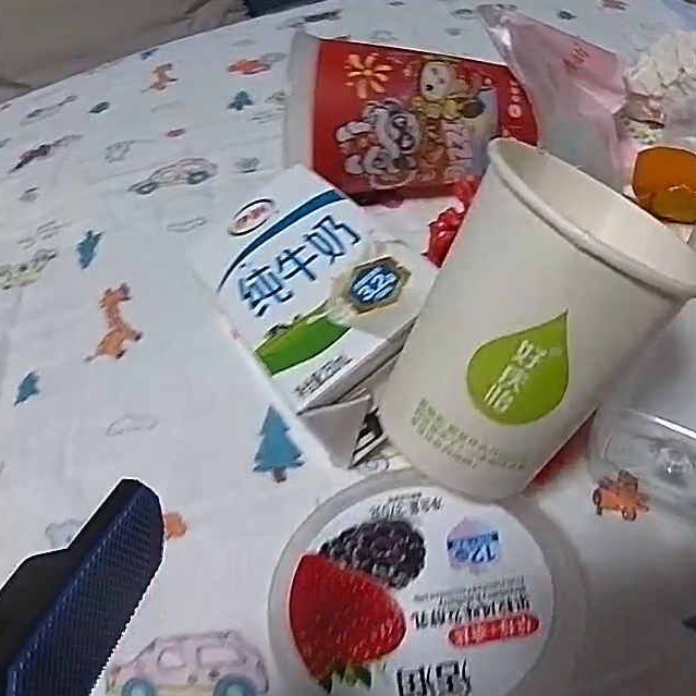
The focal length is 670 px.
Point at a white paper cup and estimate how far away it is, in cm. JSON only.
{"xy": [539, 319], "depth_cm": 14.8}
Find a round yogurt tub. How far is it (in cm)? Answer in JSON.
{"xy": [425, 602], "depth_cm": 17.1}
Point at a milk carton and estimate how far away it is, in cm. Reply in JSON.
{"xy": [310, 297], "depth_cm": 22.1}
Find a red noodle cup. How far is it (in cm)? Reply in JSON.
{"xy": [419, 123], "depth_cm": 29.0}
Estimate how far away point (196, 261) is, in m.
0.25
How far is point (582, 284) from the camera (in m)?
0.14
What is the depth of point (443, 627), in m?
0.17
